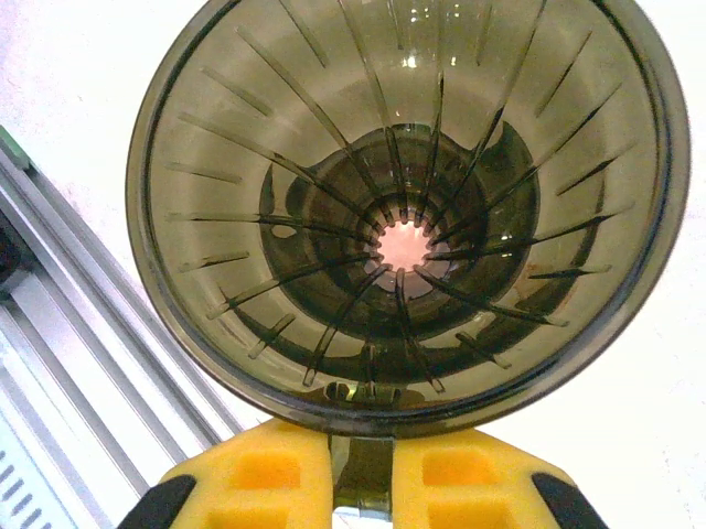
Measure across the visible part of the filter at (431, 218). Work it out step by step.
Actual size ≈ 10.2 cm
Opposite edges: (128, 218), (680, 218)
Apparent size = 680 − 128 = 552 px
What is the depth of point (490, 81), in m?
0.121
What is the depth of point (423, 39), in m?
0.121
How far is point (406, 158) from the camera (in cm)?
15.7
